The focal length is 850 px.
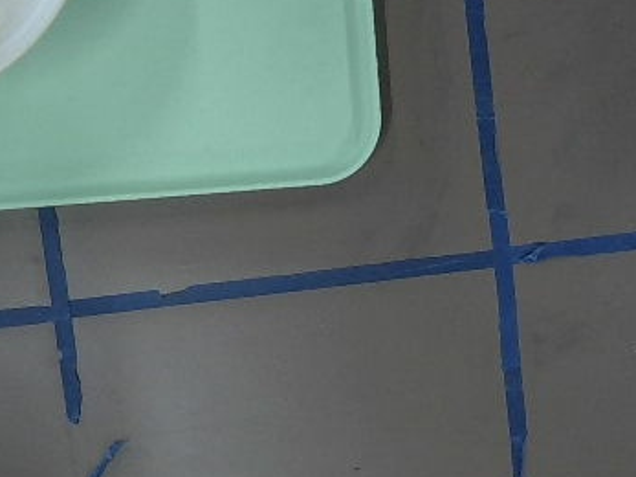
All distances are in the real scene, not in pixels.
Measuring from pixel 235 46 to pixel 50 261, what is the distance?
0.155m

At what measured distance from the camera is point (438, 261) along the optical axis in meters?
0.471

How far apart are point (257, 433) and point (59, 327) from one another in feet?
0.409

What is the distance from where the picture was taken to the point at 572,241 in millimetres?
470

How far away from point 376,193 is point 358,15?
0.315 feet

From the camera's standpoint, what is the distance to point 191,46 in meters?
0.459

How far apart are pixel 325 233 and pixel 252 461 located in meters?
0.136

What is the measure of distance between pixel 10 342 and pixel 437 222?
245 millimetres

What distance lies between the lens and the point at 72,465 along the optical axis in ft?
1.587

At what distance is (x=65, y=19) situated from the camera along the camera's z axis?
18.02 inches

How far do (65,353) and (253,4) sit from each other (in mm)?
217

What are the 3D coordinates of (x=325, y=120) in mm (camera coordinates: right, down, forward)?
(4, -64, 461)

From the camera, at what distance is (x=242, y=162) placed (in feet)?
1.522

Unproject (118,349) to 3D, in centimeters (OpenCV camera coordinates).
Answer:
(-11.1, 6.2, 47.7)

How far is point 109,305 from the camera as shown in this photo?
1.558 feet

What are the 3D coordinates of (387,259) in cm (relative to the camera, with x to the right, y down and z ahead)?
(3.9, 1.2, 47.1)

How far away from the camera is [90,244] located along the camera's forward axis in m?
0.471

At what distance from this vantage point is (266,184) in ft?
1.502
